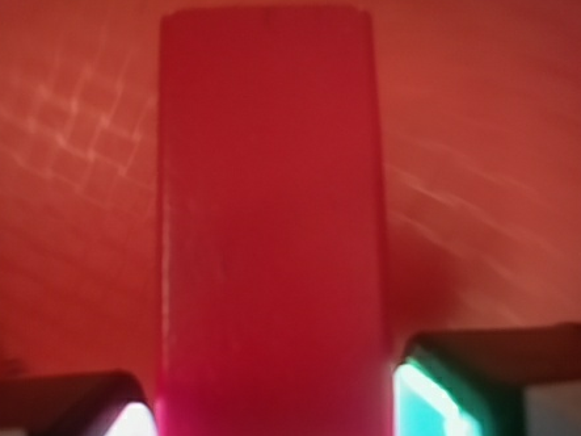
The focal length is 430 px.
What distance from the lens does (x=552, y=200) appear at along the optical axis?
0.096 metres

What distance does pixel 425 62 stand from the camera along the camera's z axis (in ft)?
0.311

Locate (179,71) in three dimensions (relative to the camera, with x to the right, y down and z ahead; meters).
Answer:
(-0.020, -0.027, 0.079)

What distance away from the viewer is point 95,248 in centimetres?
10.1

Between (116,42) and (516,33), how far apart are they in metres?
0.089

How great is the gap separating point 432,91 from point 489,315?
0.052 m

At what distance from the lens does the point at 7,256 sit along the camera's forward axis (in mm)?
103

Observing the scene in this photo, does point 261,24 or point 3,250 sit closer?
point 261,24

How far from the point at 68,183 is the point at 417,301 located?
8.6 cm

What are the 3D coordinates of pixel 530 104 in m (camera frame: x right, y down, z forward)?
(0.052, -0.025, 0.094)

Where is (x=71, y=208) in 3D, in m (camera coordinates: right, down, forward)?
(-0.052, -0.003, 0.101)

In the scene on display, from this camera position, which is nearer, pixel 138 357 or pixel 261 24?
pixel 261 24

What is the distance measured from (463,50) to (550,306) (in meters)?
0.060

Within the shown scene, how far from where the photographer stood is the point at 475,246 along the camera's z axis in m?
0.097

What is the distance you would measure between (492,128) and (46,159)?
102mm

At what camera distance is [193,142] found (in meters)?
0.077

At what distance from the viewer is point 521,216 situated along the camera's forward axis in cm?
9.6

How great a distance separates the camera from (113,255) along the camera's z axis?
101mm

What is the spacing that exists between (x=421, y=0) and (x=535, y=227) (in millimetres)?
55

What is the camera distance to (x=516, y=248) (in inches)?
3.80
